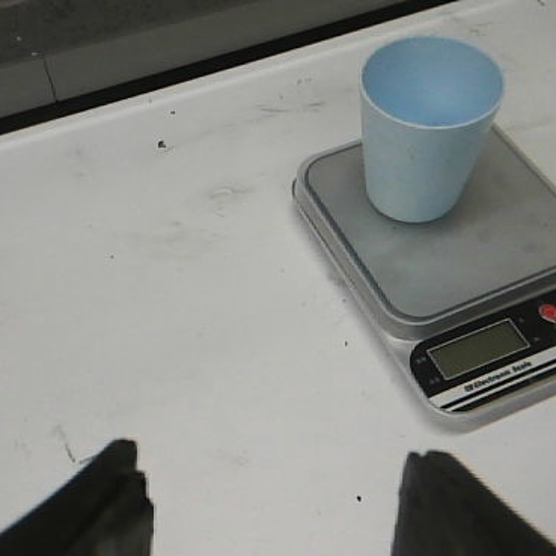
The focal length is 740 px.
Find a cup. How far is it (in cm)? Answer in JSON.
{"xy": [430, 86], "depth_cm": 42.2}
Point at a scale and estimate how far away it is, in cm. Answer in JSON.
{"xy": [493, 302], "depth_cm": 41.9}
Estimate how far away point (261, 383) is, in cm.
42.4
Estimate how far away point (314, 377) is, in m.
0.43
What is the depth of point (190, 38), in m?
0.56
